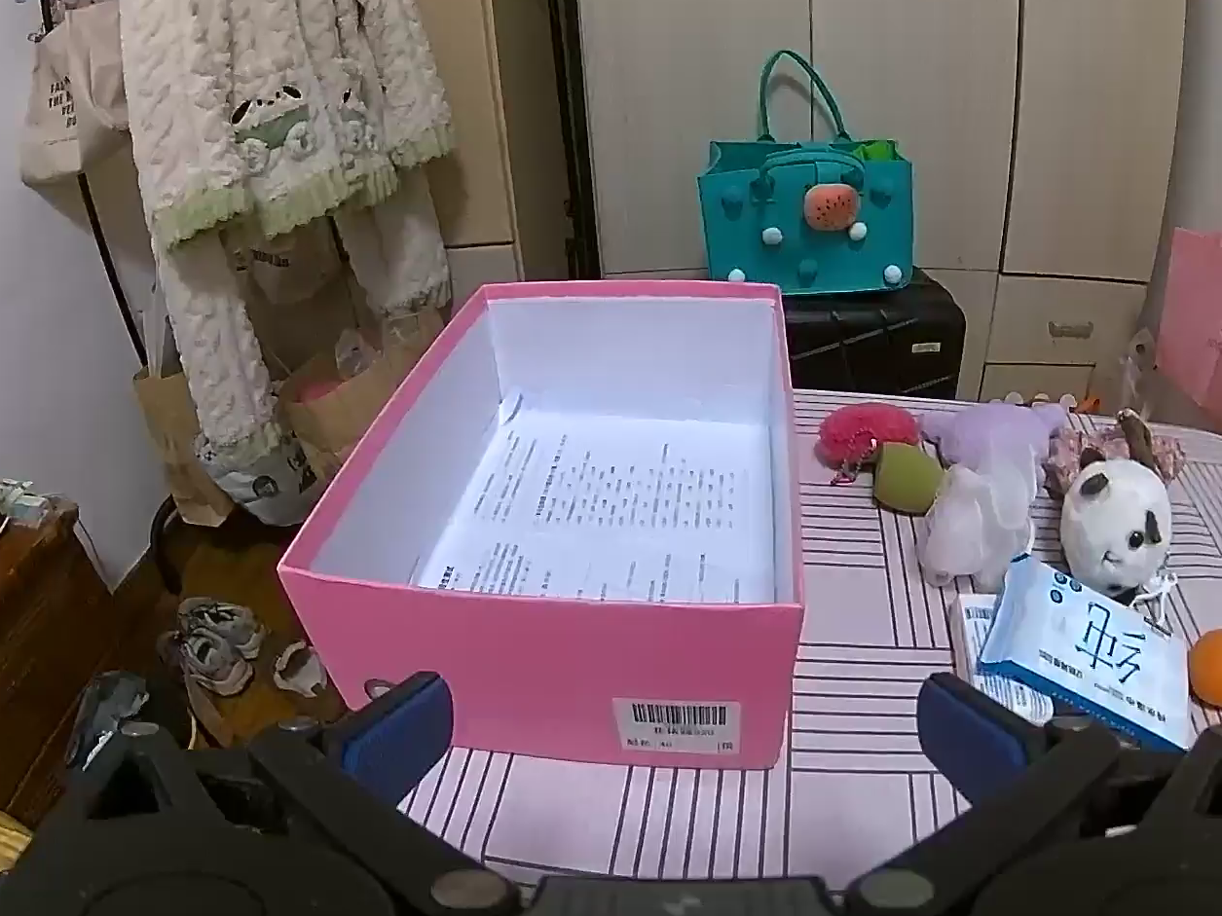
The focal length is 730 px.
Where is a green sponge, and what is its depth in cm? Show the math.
Pixel: (909, 473)
Endpoints: (901, 513), (914, 445)
Size in the image = sqrt((914 - 901)**2 + (513 - 445)**2) = 69 px
Real size ~ 4.2 cm
Depth = focal length * real size / size in the image = 730 * 4.2 / 69 = 44.4 cm
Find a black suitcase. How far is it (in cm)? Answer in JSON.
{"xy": [882, 341], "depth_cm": 100.7}
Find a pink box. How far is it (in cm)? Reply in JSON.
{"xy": [563, 521], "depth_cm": 44.0}
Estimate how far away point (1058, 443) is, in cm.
44.8
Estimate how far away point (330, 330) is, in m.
1.285
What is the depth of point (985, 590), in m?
0.381
